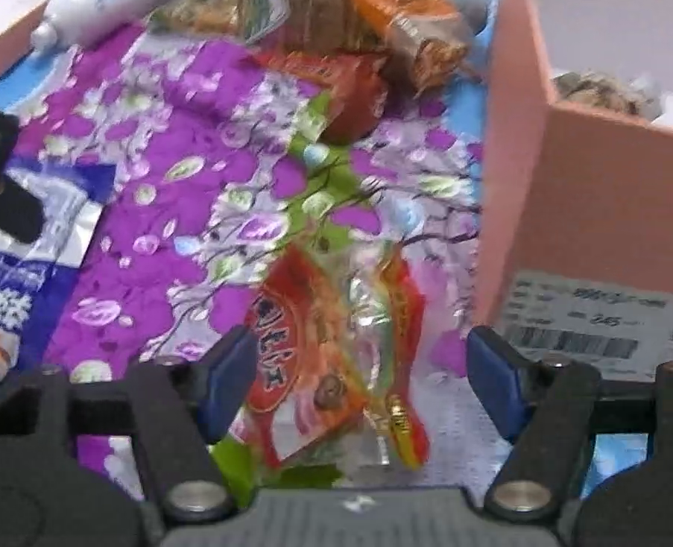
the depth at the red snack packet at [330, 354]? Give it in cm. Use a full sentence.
The scene depth at the red snack packet at [330, 354] is 17.3 centimetres.
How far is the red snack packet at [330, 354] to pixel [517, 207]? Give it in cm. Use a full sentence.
The distance from the red snack packet at [330, 354] to pixel [517, 207] is 7.5 centimetres.
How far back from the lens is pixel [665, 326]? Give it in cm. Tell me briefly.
The picture puts pixel [665, 326] at a depth of 17.7 centimetres.
